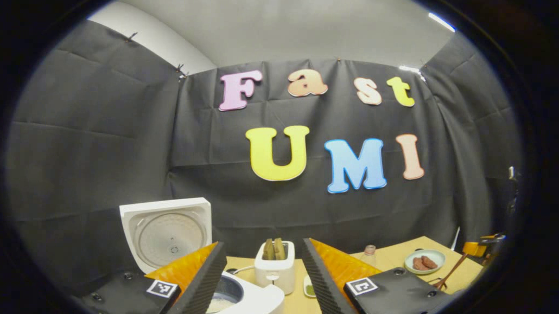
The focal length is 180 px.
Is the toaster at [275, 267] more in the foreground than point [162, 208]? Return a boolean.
False

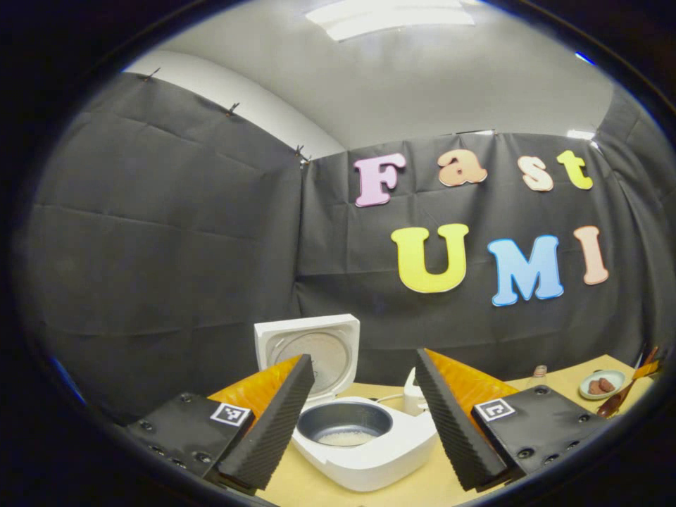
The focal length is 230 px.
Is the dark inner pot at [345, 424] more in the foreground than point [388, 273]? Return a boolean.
True

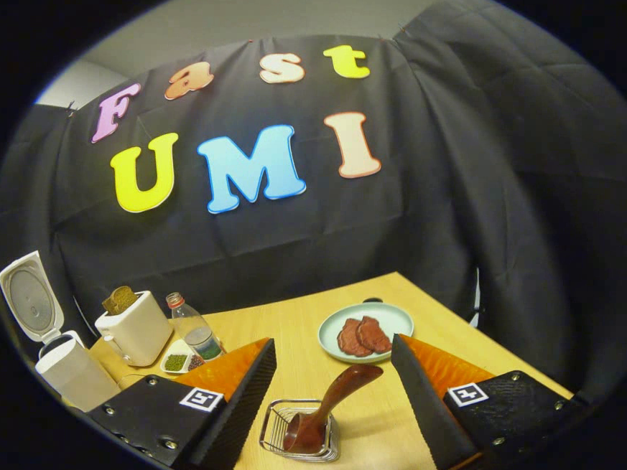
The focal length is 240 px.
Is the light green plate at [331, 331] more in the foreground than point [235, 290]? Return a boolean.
True

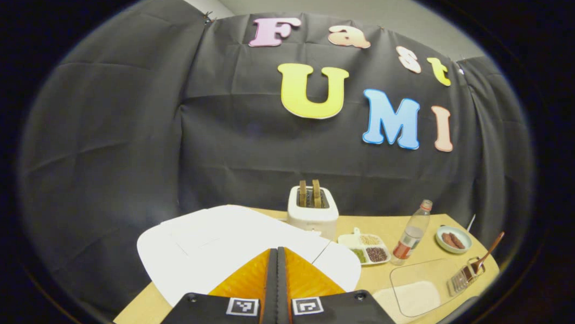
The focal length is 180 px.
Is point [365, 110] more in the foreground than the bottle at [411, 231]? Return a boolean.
False

